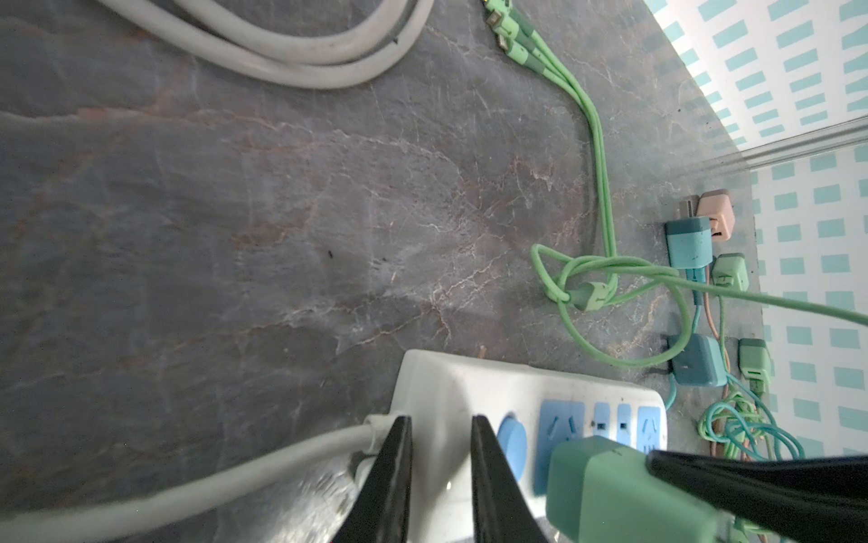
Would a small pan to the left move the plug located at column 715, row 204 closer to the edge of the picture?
yes
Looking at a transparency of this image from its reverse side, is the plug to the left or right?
left
